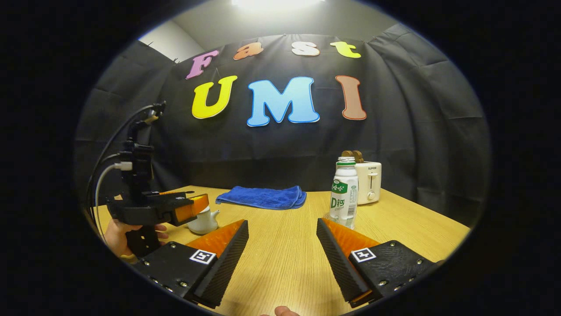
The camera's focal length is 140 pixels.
### How far is the spot at pixel x=286, y=170 from where the picture was taken, in inches? Reply in plain English.
The distance from the camera to the spot at pixel x=286, y=170 is 25.5 inches.

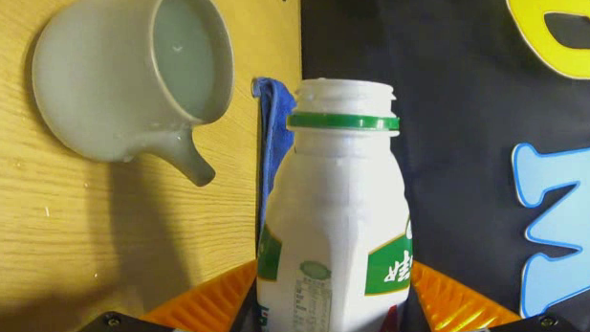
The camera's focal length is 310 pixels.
### How far is the spot at pixel x=233, y=179 from where the picture was taken, in inches? Reply in plain English.
The distance from the camera to the spot at pixel x=233, y=179 is 11.4 inches.

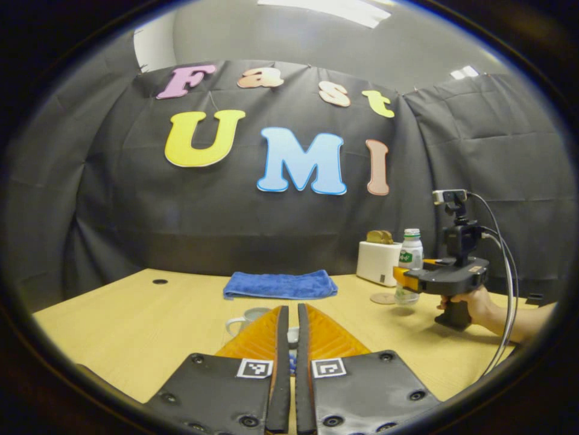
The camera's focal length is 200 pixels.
### How far is the spot at pixel x=147, y=194 from where the picture was taken, in inches? Reply in plain English.
The distance from the camera to the spot at pixel x=147, y=194 is 25.8 inches.

